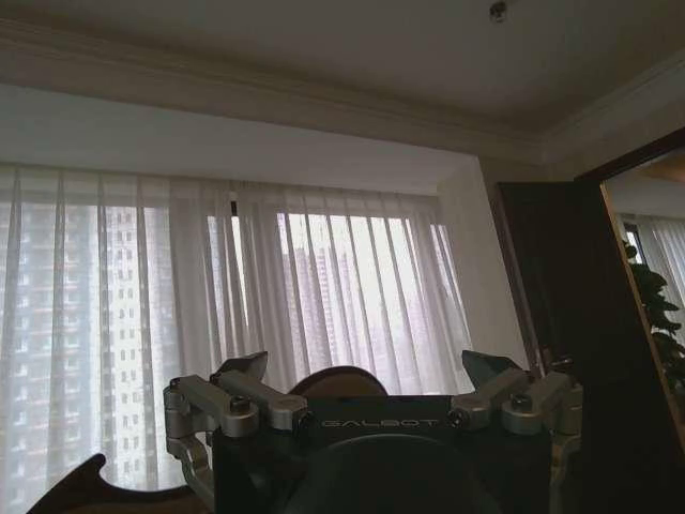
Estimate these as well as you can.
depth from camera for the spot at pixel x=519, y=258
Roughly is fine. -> Estimated at 241 centimetres.
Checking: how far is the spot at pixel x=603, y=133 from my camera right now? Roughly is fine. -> The spot at pixel x=603, y=133 sits about 266 centimetres away.
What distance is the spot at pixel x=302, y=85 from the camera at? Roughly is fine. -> Close to 207 centimetres.
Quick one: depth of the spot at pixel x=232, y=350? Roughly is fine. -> Estimated at 248 centimetres.
